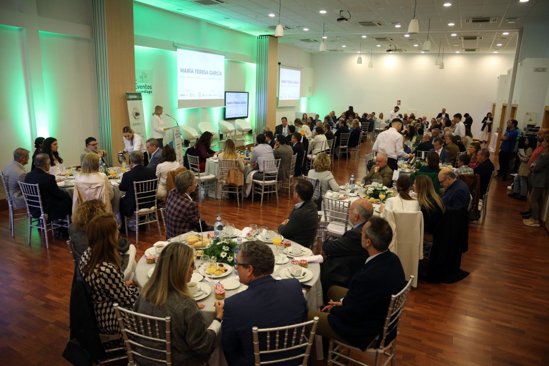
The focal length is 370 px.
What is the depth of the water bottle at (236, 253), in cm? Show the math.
Edge pixels: (239, 237), (234, 273)
Real size ≈ 30.9 cm
Size in the image = √((239 - 234)² + (273 - 237)²) = 36 px
Depth = focal length × real size / size in the image = 370 × 30.9 / 36 = 317.6 cm
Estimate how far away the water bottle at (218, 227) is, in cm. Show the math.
Edge pixels: (219, 214), (218, 237)
Real size ≈ 22.5 cm
Size in the image = √((219 - 218)² + (237 - 214)²) = 23 px
Depth = focal length × real size / size in the image = 370 × 22.5 / 23 = 362.0 cm
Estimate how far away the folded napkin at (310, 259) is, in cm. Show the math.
Edge pixels: (294, 258), (323, 260)
Real size ≈ 25.3 cm
Size in the image = √((323 - 294)² + (260 - 258)²) = 29 px
Depth = focal length × real size / size in the image = 370 × 25.3 / 29 = 322.8 cm
